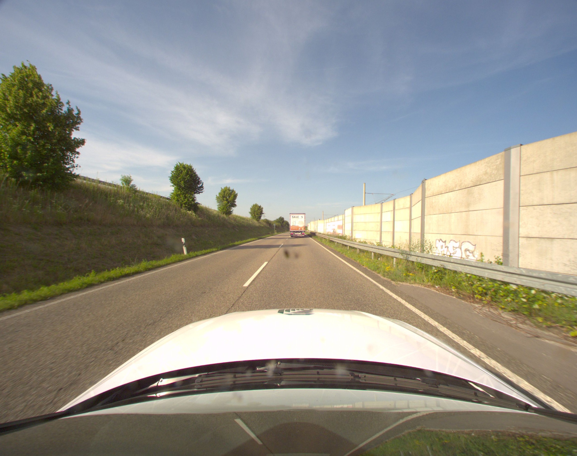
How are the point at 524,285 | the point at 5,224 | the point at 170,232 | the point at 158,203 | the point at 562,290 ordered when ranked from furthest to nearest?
1. the point at 158,203
2. the point at 170,232
3. the point at 5,224
4. the point at 524,285
5. the point at 562,290

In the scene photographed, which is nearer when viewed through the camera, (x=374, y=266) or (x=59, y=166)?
(x=374, y=266)

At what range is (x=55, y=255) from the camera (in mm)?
7984

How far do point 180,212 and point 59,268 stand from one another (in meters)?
16.9

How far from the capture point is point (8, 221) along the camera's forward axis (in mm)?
8139

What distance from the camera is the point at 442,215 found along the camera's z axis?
10.9 m

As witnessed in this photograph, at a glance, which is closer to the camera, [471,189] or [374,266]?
[374,266]

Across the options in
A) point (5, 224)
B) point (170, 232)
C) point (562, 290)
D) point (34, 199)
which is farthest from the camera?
point (170, 232)

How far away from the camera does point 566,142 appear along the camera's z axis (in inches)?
247

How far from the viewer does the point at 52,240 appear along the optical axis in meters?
8.65

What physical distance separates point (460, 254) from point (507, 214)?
274 cm

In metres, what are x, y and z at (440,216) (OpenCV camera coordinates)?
(7.56, -0.53, 11.05)

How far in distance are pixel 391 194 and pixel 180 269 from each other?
96.3 ft

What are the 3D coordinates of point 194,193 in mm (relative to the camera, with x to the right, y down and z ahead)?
(-12406, -4152, 27254)

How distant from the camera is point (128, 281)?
5957 mm

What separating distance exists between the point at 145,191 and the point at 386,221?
79.9ft

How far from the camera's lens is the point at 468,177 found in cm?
927

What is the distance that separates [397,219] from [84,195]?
23564mm

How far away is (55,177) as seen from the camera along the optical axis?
11.4 m

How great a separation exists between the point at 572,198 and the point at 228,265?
11.2 m

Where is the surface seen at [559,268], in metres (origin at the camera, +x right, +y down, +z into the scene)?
(7.84, 1.21, 6.33)

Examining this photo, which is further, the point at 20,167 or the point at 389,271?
the point at 20,167

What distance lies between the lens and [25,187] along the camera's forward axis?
1066 cm
